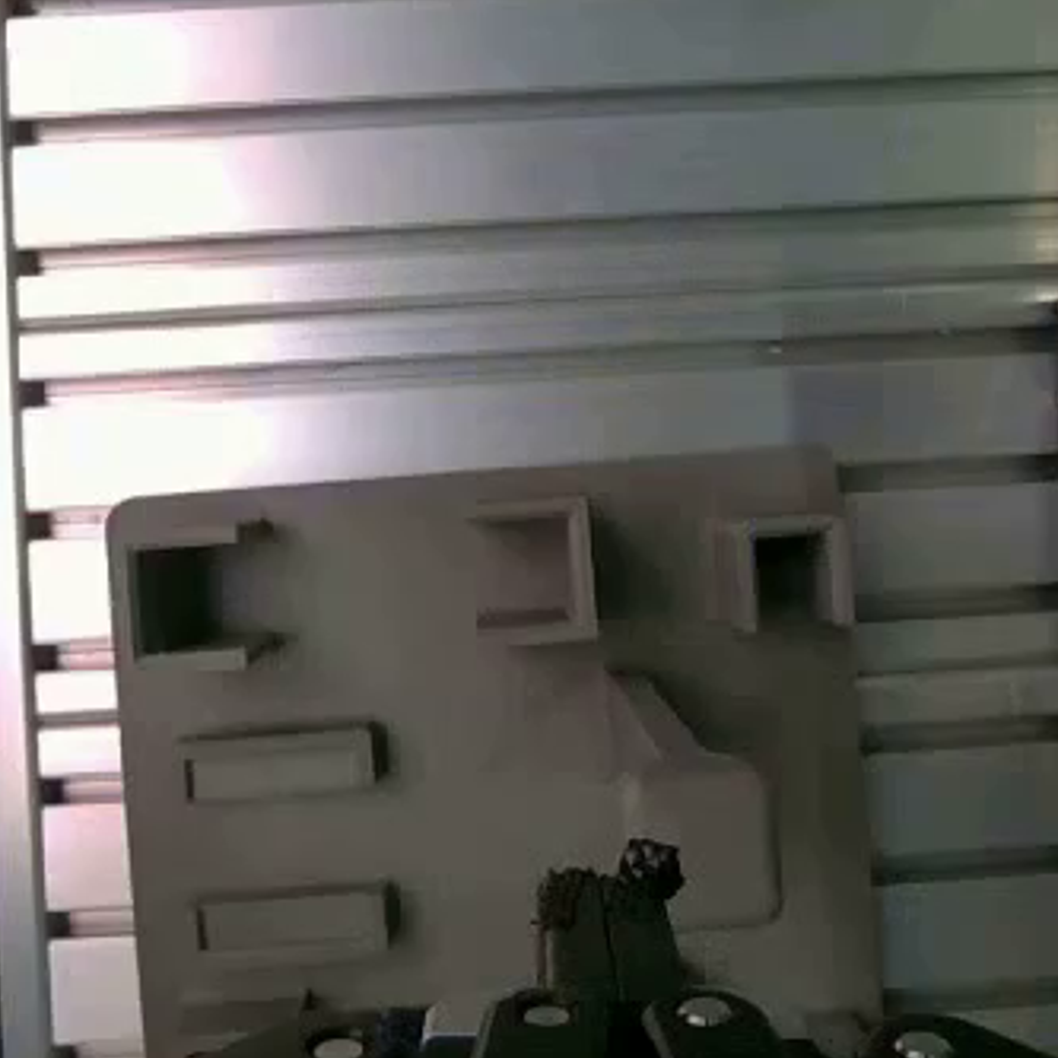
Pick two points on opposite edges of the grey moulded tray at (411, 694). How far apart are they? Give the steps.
Real size ~ 21.2 cm
Edge pixels: (128, 783), (854, 728)
Apparent size = sqrt((854 - 128)**2 + (783 - 728)**2) = 728 px
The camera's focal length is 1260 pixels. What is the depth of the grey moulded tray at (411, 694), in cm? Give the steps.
Depth = focal length * real size / apparent size = 1260 * 21.2 / 728 = 36.7 cm
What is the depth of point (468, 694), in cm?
37.2
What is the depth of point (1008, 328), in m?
0.381
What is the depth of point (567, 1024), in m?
0.107
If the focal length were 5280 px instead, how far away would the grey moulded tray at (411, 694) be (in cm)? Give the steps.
Depth = focal length * real size / apparent size = 5280 * 21.2 / 728 = 153.8 cm
